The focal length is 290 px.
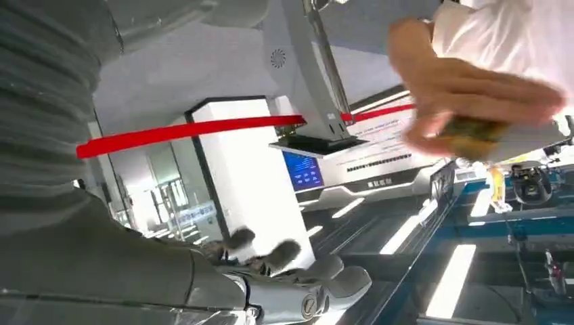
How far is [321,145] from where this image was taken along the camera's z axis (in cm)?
135.8

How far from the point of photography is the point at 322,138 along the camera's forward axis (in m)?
1.411

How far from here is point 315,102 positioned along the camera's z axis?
1379 millimetres
